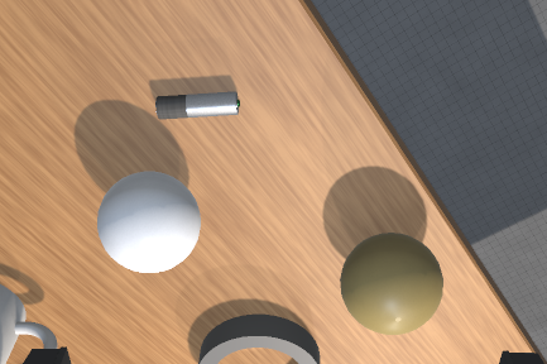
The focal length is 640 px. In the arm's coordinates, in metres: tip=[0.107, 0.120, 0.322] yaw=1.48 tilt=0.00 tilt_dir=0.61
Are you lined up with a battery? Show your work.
Battery: at (197, 105)
Where the gripper would land: (285, 12)
Offset right in the picture ≈ -0.053 m
Offset up in the picture ≈ -0.052 m
Picture right, in the arm's axes = (cos(yaw), sin(yaw)) = (cos(1.48), sin(1.48)) = (0.091, 0.996)
Picture up, in the arm's axes = (-sin(yaw), cos(yaw)) = (-0.996, 0.091)
Move = offset right × picture right + offset up × picture up = -0.053 × (0.091, 0.996) + (-0.052) × (-0.996, 0.091) = (0.047, -0.058) m
Goal = tip + move = (0.107, 0.120) + (0.047, -0.058) = (0.154, 0.062) m
Length of the move = √(0.047² + (-0.058)²) = 0.075 m
Lined up (within 0.02 m)? 0.075 ≥ 0.02, so no
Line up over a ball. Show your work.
Ball: at (148, 221)
Where the gripper would land: (285, 12)
Offset right in the picture ≈ -0.083 m
Offset up in the picture ≈ -0.107 m
Picture right, in the arm's axes = (cos(yaw), sin(yaw)) = (cos(1.48), sin(1.48)) = (0.091, 0.996)
Picture up, in the arm's axes = (-sin(yaw), cos(yaw)) = (-0.996, 0.091)
Move = offset right × picture right + offset up × picture up = -0.083 × (0.091, 0.996) + (-0.107) × (-0.996, 0.091) = (0.099, -0.092) m
Goal = tip + move = (0.107, 0.120) + (0.099, -0.092) = (0.206, 0.028) m
Length of the move = √(0.099² + (-0.092)²) = 0.135 m
Lined up before moving (within 0.02 m)? 0.135 ≥ 0.02, so no
